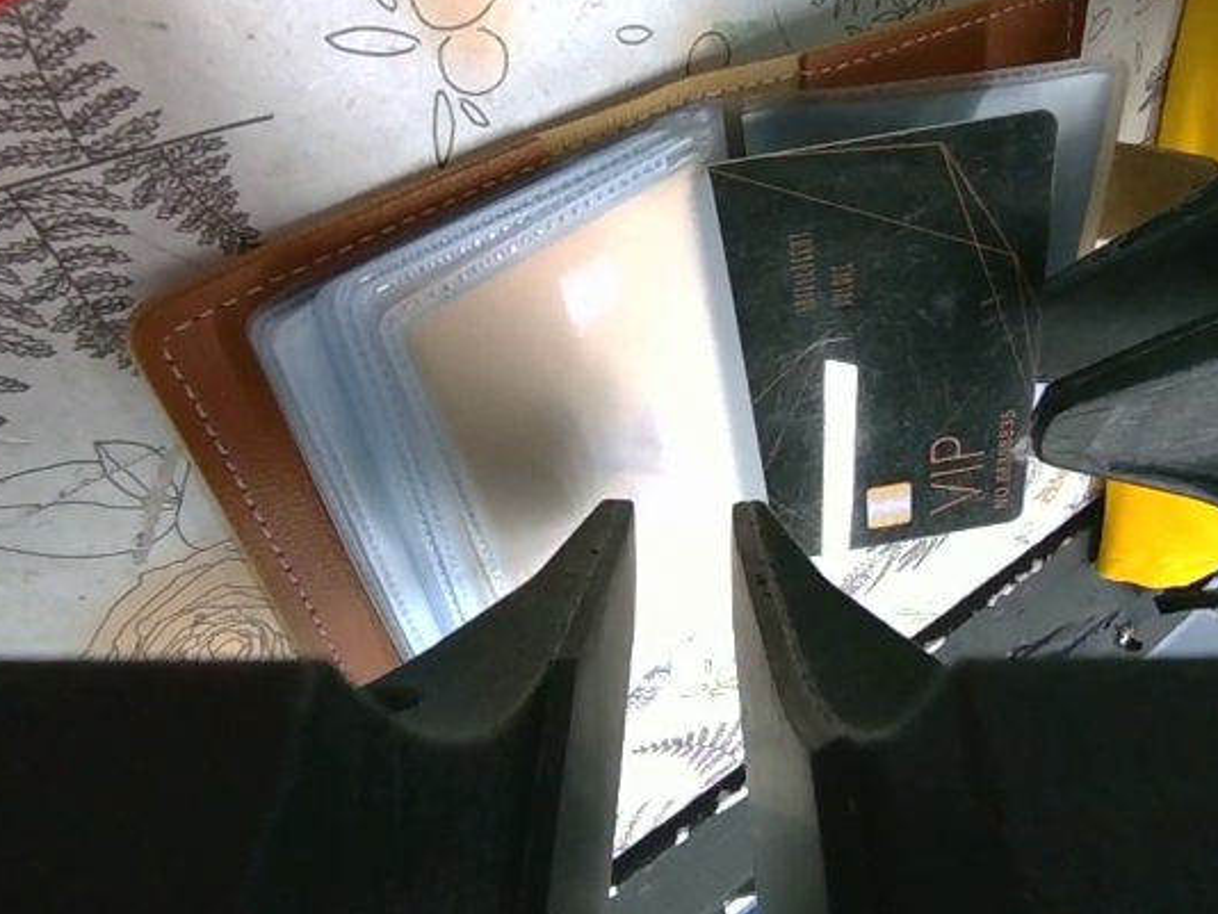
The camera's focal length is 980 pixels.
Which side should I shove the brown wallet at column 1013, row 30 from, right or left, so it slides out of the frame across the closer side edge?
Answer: Left
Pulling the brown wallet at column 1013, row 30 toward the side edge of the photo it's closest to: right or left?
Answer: Right
